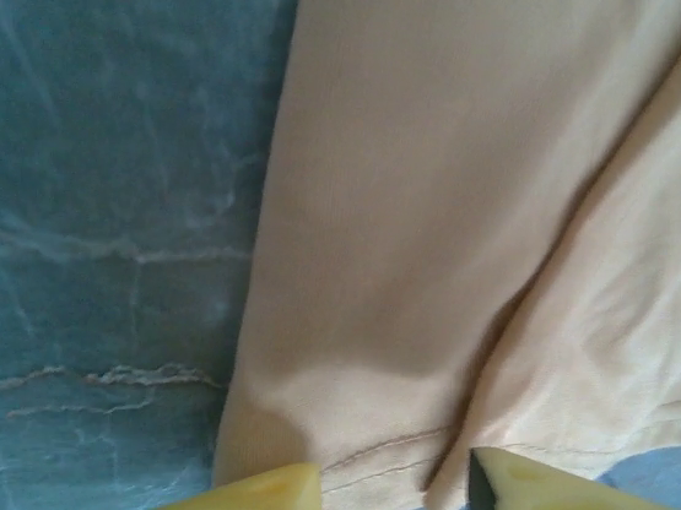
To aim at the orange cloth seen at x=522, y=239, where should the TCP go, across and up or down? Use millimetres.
Right: 25 mm, up: 41 mm
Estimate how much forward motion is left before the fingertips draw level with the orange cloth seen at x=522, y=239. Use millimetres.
19 mm
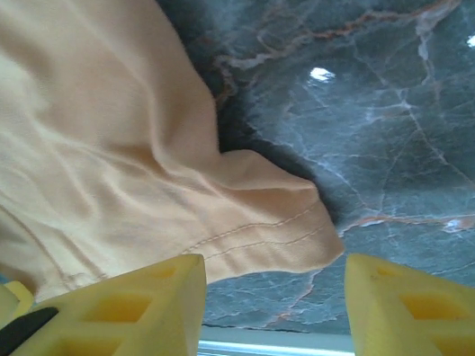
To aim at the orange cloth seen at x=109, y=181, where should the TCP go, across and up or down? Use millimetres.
Left: 56 mm, up: 7 mm
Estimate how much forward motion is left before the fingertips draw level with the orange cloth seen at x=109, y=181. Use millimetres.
32 mm
